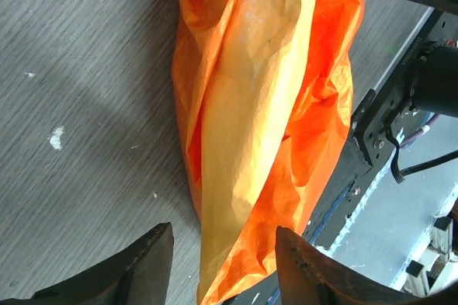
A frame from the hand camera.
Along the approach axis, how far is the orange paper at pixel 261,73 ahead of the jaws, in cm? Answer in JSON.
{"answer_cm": 2.7}
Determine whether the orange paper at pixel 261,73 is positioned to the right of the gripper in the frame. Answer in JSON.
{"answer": true}
